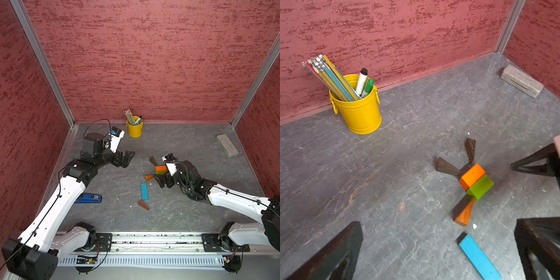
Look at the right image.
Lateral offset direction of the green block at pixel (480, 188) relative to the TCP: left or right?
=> right
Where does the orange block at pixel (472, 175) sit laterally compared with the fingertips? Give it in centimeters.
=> 8.2cm right
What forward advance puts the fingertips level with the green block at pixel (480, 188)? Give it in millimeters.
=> around 220mm
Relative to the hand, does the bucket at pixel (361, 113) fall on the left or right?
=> left
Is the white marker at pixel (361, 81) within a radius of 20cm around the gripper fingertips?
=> no
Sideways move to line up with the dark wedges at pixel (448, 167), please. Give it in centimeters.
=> 2.3cm right
